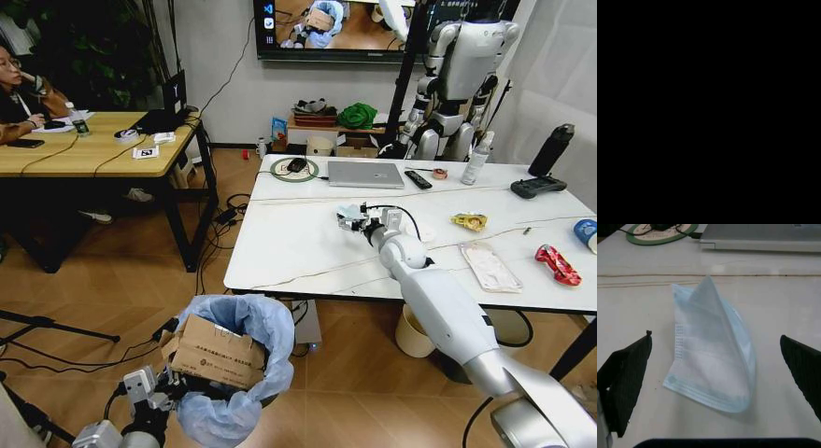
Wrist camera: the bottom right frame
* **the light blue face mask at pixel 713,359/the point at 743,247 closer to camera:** the light blue face mask at pixel 713,359
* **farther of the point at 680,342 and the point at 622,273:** the point at 622,273
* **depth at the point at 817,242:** 28 cm
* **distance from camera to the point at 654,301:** 23 cm
